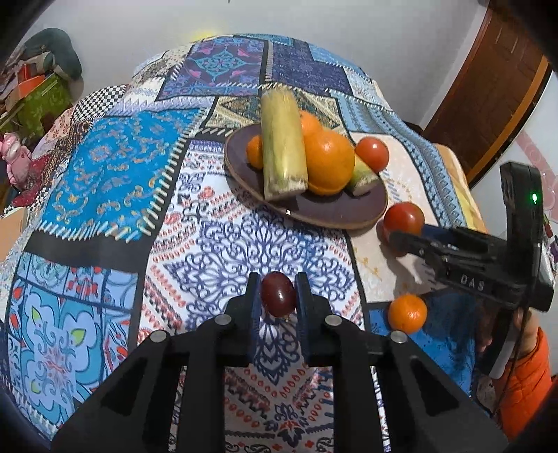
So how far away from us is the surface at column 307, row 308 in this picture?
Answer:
89 mm
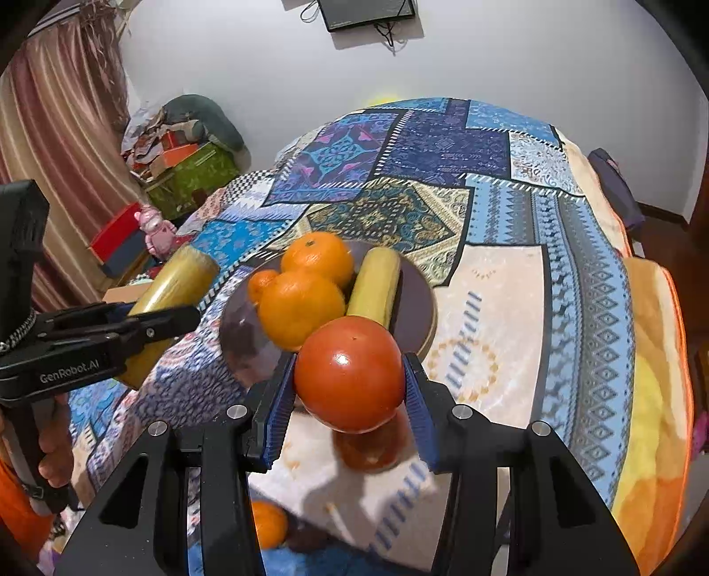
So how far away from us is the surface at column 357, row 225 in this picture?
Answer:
343 mm
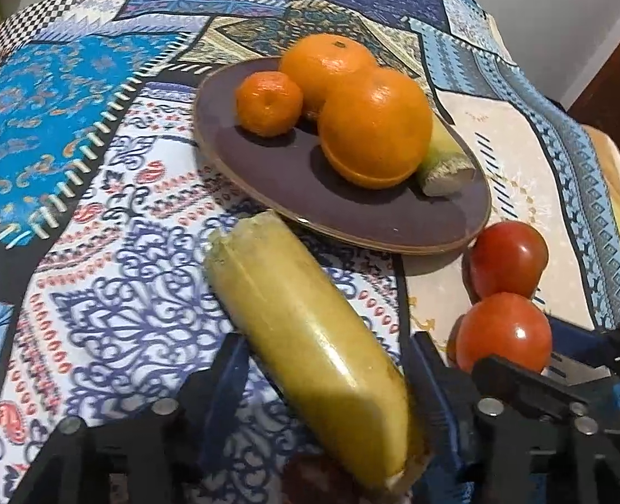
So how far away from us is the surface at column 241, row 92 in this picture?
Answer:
167 mm
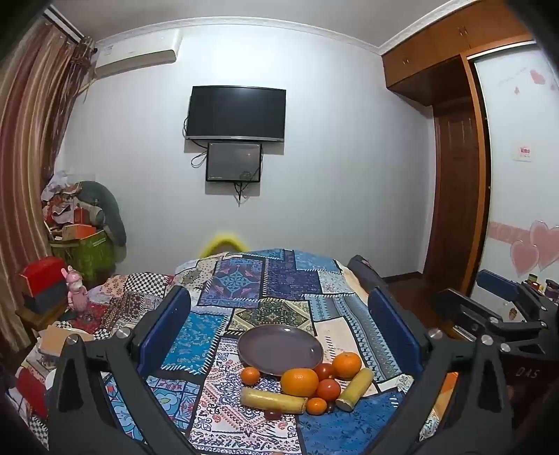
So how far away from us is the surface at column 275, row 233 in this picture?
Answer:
1700 mm
